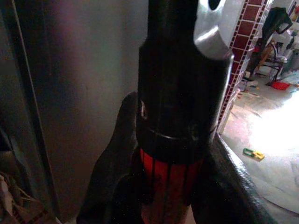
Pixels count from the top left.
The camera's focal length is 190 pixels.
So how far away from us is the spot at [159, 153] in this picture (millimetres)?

57mm

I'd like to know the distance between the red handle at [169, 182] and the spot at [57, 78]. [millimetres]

517mm

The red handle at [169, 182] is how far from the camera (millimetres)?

62mm

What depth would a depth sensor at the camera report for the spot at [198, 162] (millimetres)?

60mm

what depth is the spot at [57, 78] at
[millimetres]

501mm

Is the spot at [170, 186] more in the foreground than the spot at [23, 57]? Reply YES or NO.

YES

